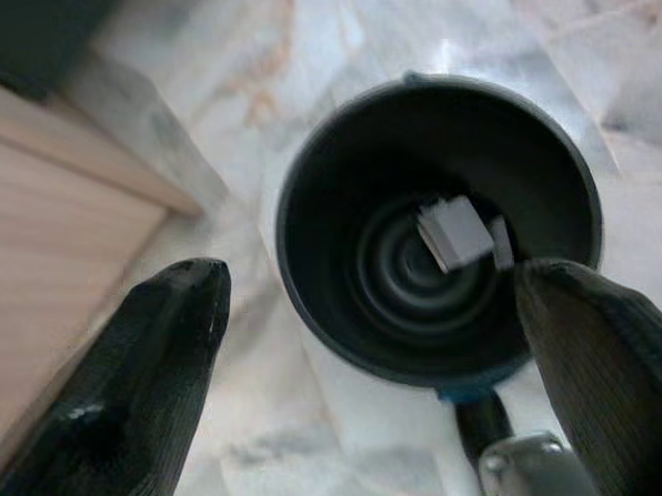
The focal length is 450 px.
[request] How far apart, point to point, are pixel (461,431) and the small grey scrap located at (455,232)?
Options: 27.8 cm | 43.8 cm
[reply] 27.8 cm
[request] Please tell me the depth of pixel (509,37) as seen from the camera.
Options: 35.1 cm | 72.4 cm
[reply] 72.4 cm
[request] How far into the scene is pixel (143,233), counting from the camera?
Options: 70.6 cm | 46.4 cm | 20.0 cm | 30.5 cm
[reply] 70.6 cm
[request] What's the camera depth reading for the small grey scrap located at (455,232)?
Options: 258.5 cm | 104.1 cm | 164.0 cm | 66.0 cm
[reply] 66.0 cm
